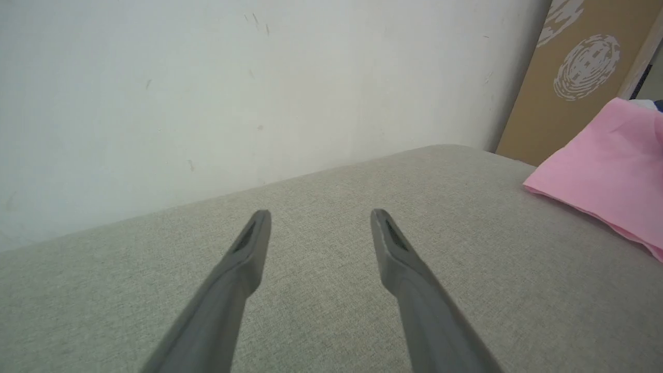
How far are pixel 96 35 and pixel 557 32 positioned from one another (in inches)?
40.89

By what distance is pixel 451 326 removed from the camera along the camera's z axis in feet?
0.187

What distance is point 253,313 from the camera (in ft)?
0.545

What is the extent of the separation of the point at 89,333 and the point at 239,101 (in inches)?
13.42

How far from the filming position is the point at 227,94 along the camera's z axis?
1.301 feet

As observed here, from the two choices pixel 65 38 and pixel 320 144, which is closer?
pixel 65 38

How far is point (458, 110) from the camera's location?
76.2 centimetres

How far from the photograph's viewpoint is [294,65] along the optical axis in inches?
17.11

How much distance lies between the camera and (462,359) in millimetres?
51

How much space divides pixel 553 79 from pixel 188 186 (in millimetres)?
994

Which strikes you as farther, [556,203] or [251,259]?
[556,203]

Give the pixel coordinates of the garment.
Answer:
(605, 171)

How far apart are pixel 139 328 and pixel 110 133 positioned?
0.295 metres

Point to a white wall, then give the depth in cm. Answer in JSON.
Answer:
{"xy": [232, 77], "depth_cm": 39.0}

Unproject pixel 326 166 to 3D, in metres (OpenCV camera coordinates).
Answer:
(-0.005, -0.031, 0.569)

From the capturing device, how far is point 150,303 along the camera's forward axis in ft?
0.559

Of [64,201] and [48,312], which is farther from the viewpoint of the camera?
[64,201]

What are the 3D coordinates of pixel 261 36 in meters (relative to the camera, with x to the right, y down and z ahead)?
(-0.103, -0.219, 0.387)

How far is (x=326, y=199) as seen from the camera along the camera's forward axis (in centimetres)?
30.9
